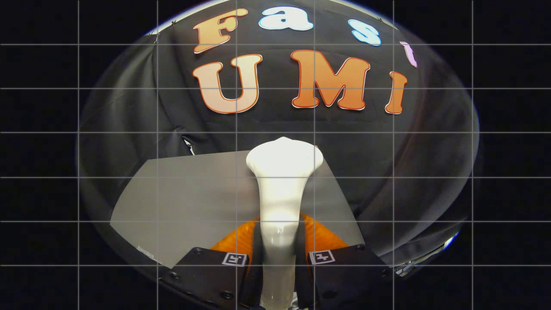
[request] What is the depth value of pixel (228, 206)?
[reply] ~20.5 cm.
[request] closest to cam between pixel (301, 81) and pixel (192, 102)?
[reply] Pixel (301, 81).
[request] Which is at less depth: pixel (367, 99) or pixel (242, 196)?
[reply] Pixel (242, 196).
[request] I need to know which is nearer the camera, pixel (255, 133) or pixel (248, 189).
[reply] Pixel (248, 189).
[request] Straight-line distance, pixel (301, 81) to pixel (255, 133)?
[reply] ~38.3 cm.
